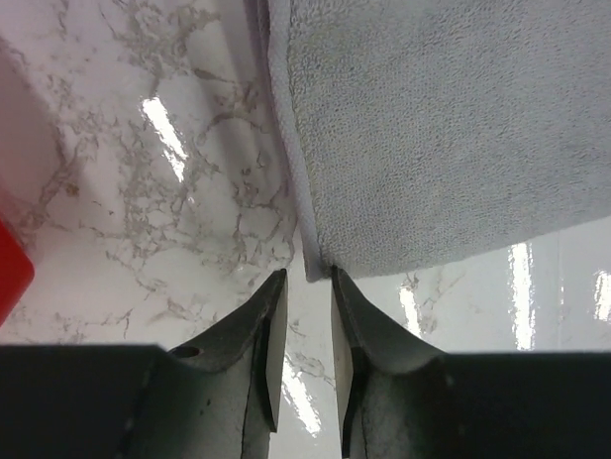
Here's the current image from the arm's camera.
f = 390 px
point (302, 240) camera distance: 16 cm.
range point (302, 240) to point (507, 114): 10 cm.
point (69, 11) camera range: 12 cm.
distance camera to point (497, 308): 21 cm.
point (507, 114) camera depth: 16 cm.
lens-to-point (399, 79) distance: 14 cm.
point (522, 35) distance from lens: 15 cm.
